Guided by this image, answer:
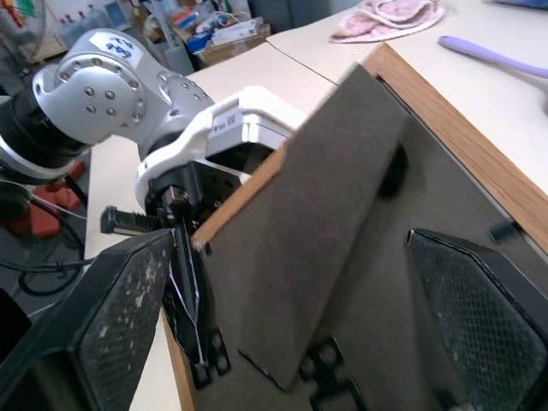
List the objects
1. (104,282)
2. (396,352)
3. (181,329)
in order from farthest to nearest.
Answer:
(181,329)
(396,352)
(104,282)

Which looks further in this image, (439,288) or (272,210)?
(272,210)

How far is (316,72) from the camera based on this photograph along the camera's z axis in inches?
21.66

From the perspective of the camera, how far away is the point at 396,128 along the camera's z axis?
10.8 cm

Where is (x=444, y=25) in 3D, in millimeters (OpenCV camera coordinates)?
(282, -288, 533)

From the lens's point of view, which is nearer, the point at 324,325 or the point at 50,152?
the point at 324,325

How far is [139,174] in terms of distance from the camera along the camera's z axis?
197 mm

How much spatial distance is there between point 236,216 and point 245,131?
1.63 inches

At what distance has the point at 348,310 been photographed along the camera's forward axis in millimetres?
110

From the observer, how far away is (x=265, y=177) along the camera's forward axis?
0.14 m

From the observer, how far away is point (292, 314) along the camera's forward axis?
0.12 metres

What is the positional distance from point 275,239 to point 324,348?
0.04 meters

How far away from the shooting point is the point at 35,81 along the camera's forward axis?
20.6 centimetres

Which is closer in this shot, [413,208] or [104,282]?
[104,282]

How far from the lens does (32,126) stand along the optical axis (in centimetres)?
21.8

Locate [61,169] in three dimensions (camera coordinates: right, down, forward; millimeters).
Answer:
(-160, -27, 258)

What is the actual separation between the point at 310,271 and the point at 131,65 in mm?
173

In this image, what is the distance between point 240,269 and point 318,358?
0.05 metres

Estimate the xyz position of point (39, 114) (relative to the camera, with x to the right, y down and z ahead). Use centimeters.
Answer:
(-14.6, -5.8, 21.2)

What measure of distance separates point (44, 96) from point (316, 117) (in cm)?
17.5

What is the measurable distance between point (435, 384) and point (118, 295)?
0.09 meters

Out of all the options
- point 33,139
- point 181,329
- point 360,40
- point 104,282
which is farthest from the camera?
point 360,40

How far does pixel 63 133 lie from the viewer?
0.22 meters
